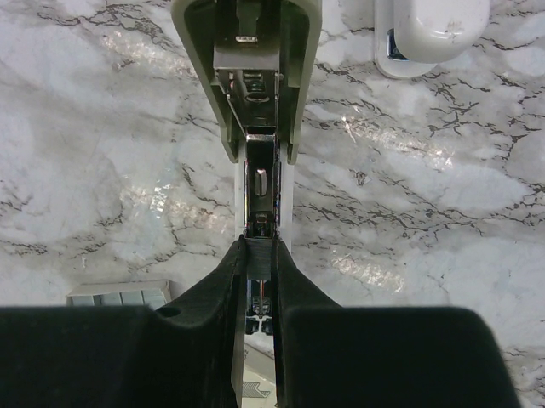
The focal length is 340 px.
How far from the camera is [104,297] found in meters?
0.188

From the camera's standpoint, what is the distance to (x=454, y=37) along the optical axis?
11.1 centimetres

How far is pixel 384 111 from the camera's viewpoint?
166mm

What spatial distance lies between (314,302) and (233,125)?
64mm

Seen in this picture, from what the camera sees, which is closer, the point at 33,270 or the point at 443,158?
the point at 443,158

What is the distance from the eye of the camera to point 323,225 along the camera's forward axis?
181 millimetres

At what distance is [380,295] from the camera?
18.8 cm

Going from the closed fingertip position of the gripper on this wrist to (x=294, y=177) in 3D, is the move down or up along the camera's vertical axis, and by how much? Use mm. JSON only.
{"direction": "up", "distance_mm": 35}

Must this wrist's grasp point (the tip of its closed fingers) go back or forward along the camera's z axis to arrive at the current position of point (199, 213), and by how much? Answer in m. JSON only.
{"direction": "forward", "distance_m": 0.033}

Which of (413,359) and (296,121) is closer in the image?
(413,359)

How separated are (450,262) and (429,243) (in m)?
0.016

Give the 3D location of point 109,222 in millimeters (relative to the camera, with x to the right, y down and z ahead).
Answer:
(-92, 9, 186)

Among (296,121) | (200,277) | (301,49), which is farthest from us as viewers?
(200,277)

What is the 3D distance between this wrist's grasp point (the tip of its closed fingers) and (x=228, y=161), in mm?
53

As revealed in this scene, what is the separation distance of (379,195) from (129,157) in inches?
5.28

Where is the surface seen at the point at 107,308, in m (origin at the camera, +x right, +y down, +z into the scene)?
(-0.017, 0.011, 0.035)

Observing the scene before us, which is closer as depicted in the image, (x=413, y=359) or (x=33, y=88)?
(x=413, y=359)

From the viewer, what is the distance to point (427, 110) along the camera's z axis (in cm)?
16.5

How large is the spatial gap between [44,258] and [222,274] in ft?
0.485

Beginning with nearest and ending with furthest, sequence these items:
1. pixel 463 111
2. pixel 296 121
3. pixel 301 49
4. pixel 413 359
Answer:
pixel 413 359, pixel 301 49, pixel 296 121, pixel 463 111

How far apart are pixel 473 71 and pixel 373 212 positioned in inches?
3.29

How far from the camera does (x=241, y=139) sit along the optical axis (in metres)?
0.129

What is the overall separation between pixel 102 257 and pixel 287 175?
11.6 centimetres

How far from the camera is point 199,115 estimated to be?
0.171 m

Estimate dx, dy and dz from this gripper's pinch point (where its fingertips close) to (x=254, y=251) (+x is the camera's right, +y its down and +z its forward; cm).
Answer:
(-0.3, 0.0, -0.2)

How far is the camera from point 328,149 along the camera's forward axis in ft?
0.563

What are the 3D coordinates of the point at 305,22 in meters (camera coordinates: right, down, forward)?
(0.006, -0.038, 0.068)
